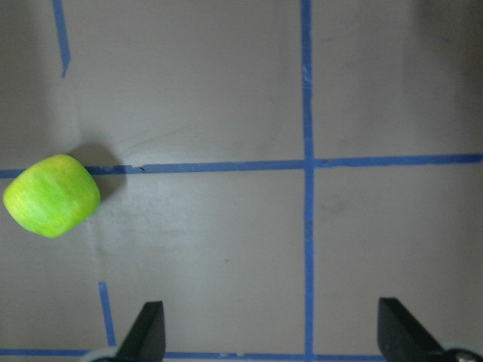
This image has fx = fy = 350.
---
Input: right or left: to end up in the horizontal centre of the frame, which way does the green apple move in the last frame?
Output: right
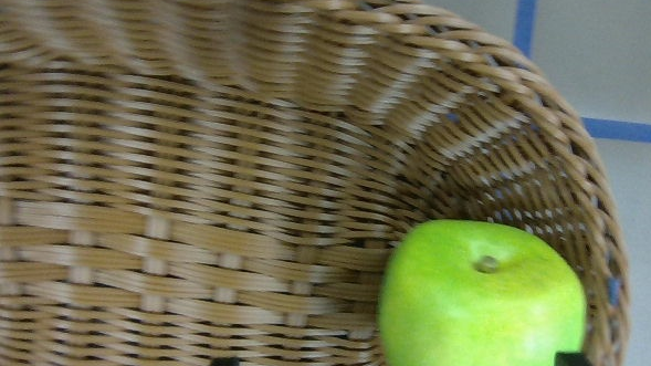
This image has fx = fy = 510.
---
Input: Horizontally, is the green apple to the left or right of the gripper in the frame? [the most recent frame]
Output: right
